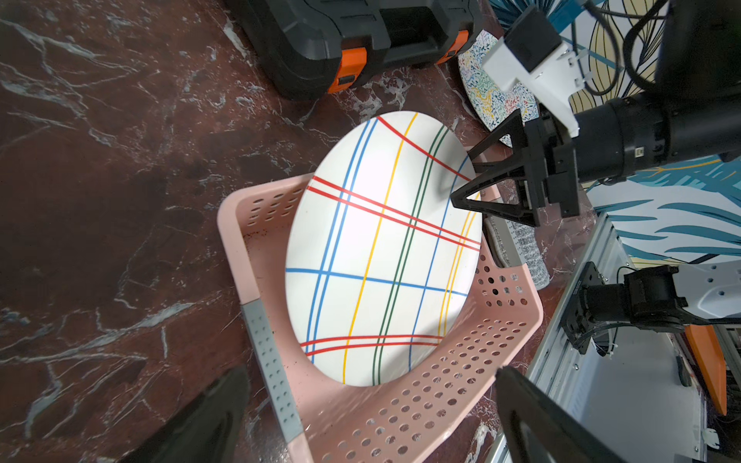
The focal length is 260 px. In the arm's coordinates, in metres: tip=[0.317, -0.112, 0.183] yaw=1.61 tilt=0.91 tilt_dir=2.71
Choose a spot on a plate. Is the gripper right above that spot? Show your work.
Plate: pixel (382, 259)
Going straight down, the gripper lands at: (277, 344)
Offset right in the image ≈ 0.077 m
Offset up in the image ≈ 0.069 m
Image right, in the arm's axes = (cos(yaw), sin(yaw)) = (cos(1.61), sin(1.61)) = (-0.039, 0.999)
Image up, in the arm's axes = (-sin(yaw), cos(yaw)) = (-0.999, -0.039)
Move = offset right * image right + offset up * image up = 0.077 * (-0.039, 0.999) + 0.069 * (-0.999, -0.039) = (-0.072, 0.074) m
Target = tip + move = (0.317, -0.112) + (-0.072, 0.074) = (0.245, -0.038) m
Length of the move = sqrt((-0.072)^2 + 0.074^2) = 0.103 m
Lined up (within 0.02 m)? 0.103 >= 0.02, so no
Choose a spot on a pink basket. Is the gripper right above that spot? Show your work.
Pink basket: pixel (389, 421)
Going straight down, the gripper lands at: (277, 344)
Offset right in the image ≈ 0.097 m
Offset up in the image ≈ -0.063 m
Image right, in the arm's axes = (cos(yaw), sin(yaw)) = (cos(1.61), sin(1.61)) = (-0.039, 0.999)
Image up, in the arm's axes = (-sin(yaw), cos(yaw)) = (-0.999, -0.039)
Move = offset right * image right + offset up * image up = 0.097 * (-0.039, 0.999) + (-0.063) * (-0.999, -0.039) = (0.059, 0.099) m
Target = tip + move = (0.317, -0.112) + (0.059, 0.099) = (0.376, -0.013) m
Length of the move = sqrt(0.059^2 + 0.099^2) = 0.115 m
Lined up (within 0.02 m)? 0.115 >= 0.02, so no
